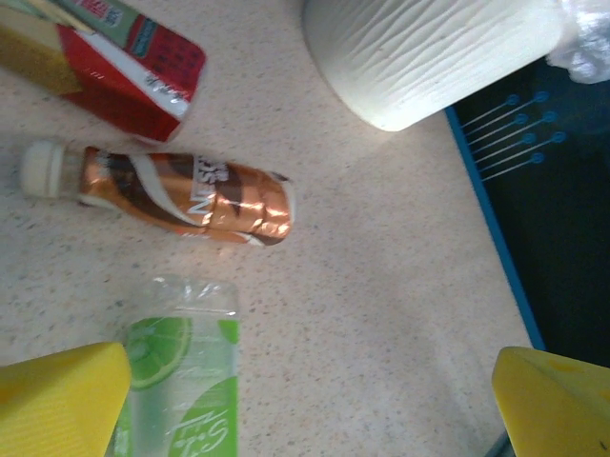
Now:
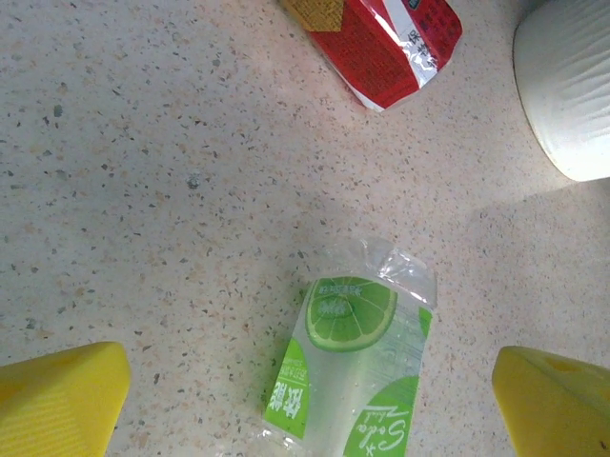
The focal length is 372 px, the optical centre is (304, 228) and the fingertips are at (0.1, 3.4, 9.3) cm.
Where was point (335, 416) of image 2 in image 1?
[151, 444]
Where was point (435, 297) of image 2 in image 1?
[236, 304]
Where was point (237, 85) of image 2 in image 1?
out of view
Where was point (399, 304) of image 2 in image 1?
[196, 326]
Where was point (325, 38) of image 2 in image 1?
[76, 98]
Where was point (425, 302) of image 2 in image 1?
[226, 313]
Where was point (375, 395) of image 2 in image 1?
[187, 411]
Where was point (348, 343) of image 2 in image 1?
[152, 378]
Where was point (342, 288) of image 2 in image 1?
[142, 331]
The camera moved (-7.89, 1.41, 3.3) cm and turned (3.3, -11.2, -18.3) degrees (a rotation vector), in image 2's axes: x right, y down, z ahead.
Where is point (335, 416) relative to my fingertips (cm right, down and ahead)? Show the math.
Match in image 1: (151, 444)
Lens distortion: small
With the camera's turn undone = (151, 444) rotated by (-3.3, 11.2, 18.3) degrees = (167, 410)
Shift in x = 167 − 335 = -168 px
Pixels from centre = 167 − 304 = -137 px
Depth = (focal length × move right − pixels from centre × move ahead) / shift = (372 × (-7.89) − (-137) × 3.3) / (-168) = (-2935.08 − (-452.1)) / (-168) = -2482.98 / (-168) = 14.8 cm
Right of the camera = (x − centre x) × depth / focal length = (335 − 304) × 14.8 / 372 = 1.2 cm
Down from the camera = (y − centre y) × depth / focal length = (416 − 228) × 14.8 / 372 = 7.5 cm
Offset = (right, down, depth) − fingertips = (1.2, 7.5, 14.8) − (0.1, 3.4, 9.3) = (1.1, 4.1, 5.5) cm
Between the fingers? no
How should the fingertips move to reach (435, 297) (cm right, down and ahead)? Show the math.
Match in image 1: (236, 304)
Lens distortion: small
With the camera's turn undone = (236, 304) rotated by (-3.3, 11.2, 18.3) degrees = (284, 311)
Shift in x = 284 − 435 = -151 px
Pixels from centre = 284 − 304 = -20 px
Depth = (focal length × move right − pixels from centre × move ahead) / shift = (372 × (-7.89) − (-20) × 3.3) / (-151) = (-2935.08 − (-66)) / (-151) = -2869.08 / (-151) = 19.0 cm
Right of the camera = (x − centre x) × depth / focal length = (435 − 304) × 19.0 / 372 = 6.7 cm
Down from the camera = (y − centre y) × depth / focal length = (297 − 228) × 19.0 / 372 = 3.5 cm
Offset = (right, down, depth) − fingertips = (6.7, 3.5, 19.0) − (0.1, 3.4, 9.3) = (6.6, 0.1, 9.7) cm
Between the fingers? no
